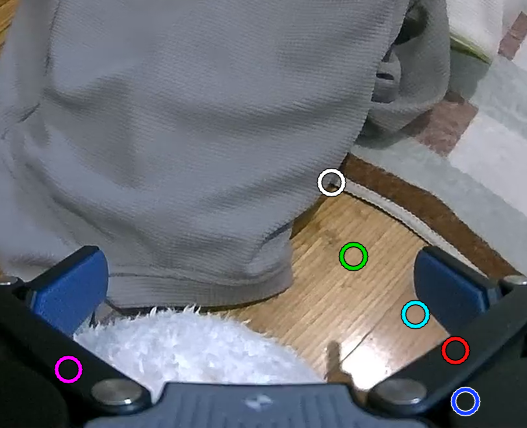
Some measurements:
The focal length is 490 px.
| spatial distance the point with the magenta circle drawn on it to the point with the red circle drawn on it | 6.7 centimeters |
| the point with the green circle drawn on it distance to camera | 29.8 centimeters |
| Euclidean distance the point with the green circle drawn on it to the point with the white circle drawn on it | 5.2 centimeters |
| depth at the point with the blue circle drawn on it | 6.6 centimeters |
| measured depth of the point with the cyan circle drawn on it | 28.1 centimeters |
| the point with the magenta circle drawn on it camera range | 7.5 centimeters |
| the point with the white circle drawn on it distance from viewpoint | 31.7 centimeters |
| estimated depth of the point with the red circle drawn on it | 8.0 centimeters |
